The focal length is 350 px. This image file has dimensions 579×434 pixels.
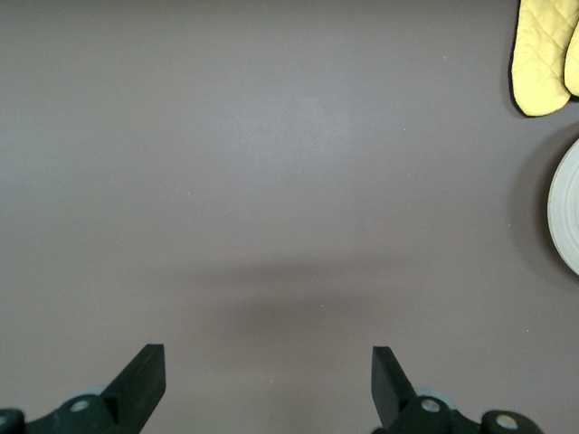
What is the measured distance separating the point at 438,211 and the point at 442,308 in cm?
16.9

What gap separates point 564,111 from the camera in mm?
565

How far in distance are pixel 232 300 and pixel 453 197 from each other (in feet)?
1.341

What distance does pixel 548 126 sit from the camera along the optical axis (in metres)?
0.567

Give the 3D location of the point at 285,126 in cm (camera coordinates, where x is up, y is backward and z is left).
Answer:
(15.3, -56.7, 1.1)

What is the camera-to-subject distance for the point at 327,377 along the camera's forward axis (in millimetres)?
613

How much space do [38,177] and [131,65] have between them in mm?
243

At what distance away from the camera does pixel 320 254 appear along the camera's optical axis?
588 millimetres

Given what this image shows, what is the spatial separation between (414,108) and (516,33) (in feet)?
0.635

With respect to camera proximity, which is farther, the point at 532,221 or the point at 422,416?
the point at 532,221

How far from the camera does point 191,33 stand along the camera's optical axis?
553 mm

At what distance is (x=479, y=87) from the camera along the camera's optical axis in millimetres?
560

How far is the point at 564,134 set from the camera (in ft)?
1.865

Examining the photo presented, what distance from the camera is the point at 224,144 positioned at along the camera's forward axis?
0.570 metres

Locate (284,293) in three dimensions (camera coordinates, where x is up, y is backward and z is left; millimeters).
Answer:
(-123, -595, 13)

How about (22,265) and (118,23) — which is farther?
(22,265)

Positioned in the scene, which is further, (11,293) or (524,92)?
(11,293)

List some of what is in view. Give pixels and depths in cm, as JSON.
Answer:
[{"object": "mitts", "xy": [543, 54], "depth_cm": 54.3}]
